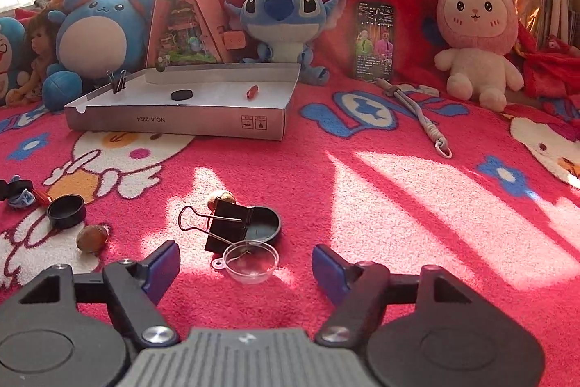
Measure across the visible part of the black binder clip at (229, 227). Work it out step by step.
Physical size ≈ 2.6 cm
Endpoints: (226, 201), (232, 244)
Size in pixels = sqrt((232 - 226)^2 + (244 - 201)^2) = 43 px
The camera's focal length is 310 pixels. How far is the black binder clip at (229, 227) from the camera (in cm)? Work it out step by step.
Distance from the camera = focal length * physical size / size in pixels = 310 * 2.6 / 43 = 18.7 cm
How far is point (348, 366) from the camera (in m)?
0.045
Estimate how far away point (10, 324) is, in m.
0.047
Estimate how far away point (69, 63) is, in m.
0.494
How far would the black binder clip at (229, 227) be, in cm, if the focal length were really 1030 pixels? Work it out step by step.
Distance from the camera = focal length * physical size / size in pixels = 1030 * 2.6 / 43 = 62.3 cm
